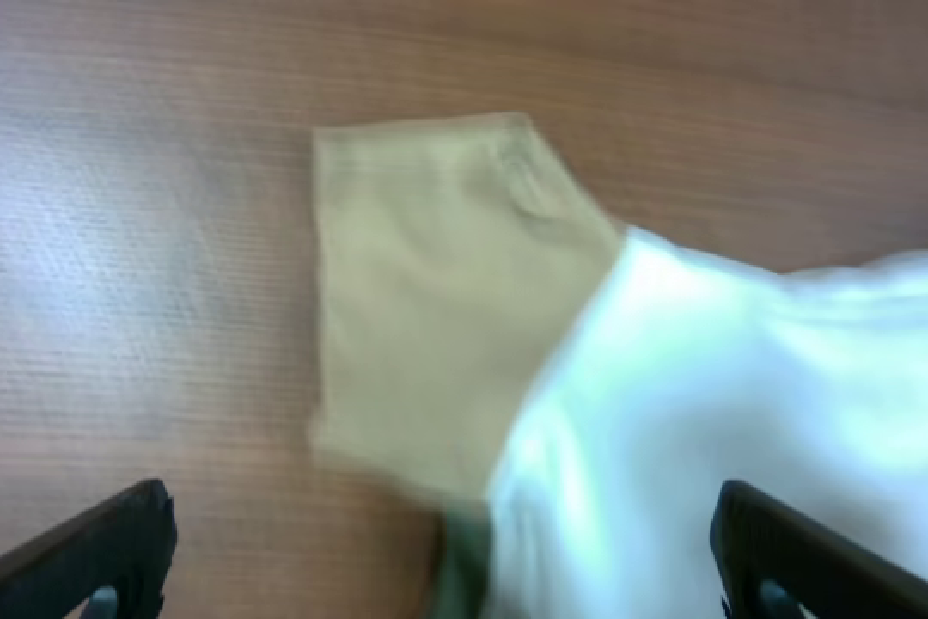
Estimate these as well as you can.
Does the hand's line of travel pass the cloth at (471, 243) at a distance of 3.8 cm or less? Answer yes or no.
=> Yes.
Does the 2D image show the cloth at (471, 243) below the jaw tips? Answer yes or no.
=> No.
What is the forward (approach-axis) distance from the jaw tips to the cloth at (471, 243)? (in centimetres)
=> Approximately 10.0 cm.
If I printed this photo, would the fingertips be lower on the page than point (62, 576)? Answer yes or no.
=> No.
